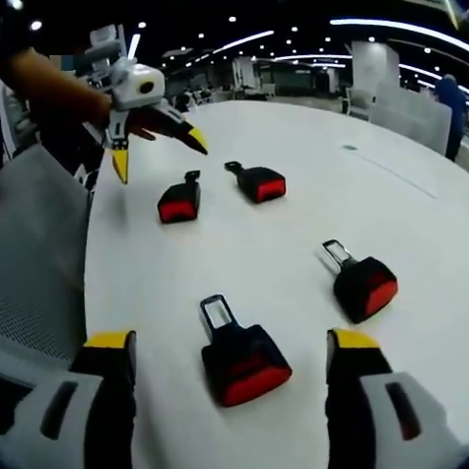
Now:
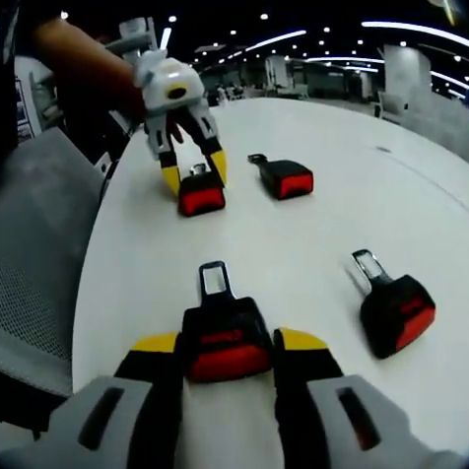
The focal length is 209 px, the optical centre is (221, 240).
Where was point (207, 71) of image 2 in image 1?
[174, 75]
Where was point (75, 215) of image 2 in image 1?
[66, 229]
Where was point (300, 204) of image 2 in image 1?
[274, 206]
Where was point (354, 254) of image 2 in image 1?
[324, 244]
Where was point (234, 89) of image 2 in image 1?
[202, 92]
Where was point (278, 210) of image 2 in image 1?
[254, 213]
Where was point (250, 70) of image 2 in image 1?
[217, 72]
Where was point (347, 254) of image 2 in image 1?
[317, 244]
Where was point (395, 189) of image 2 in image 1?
[360, 184]
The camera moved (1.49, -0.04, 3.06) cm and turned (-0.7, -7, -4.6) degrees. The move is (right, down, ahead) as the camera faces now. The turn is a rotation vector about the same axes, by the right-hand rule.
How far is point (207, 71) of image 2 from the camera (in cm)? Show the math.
Match in image 1: (174, 75)
Lens distortion: too large to triangulate
Estimated depth ≈ 475.9 cm
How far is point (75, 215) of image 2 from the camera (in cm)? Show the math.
Match in image 1: (66, 229)
Lens distortion: too large to triangulate
Estimated depth ≈ 26.5 cm
